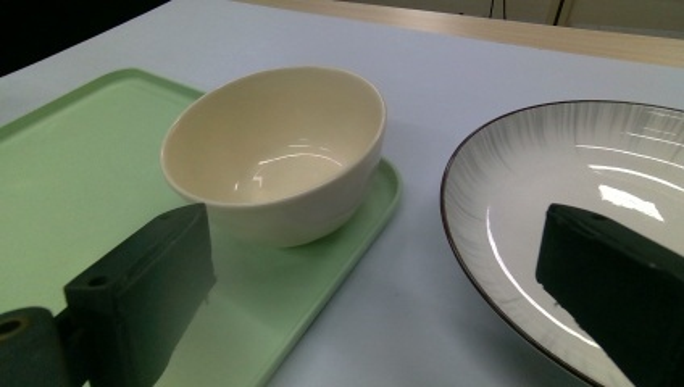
(1) Compute the depth of the bowl in camera coordinates. Use m.
Solution: 0.251
(2) Test: the bowl width greater than 0.057 metres? (yes/no)
Solution: yes
(3) Work out how far the plate is from the camera's viewpoint. Use m.
Solution: 0.219
